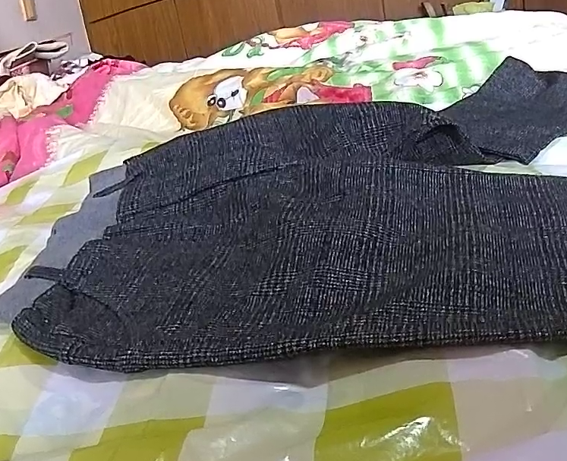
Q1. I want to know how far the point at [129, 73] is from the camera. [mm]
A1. 1306 mm

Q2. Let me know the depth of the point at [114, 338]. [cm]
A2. 30 cm

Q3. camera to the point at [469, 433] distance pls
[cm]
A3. 20 cm

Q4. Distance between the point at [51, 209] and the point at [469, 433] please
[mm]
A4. 516 mm

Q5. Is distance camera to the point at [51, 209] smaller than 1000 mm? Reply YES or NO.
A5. YES

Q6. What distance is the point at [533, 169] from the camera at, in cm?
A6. 42 cm

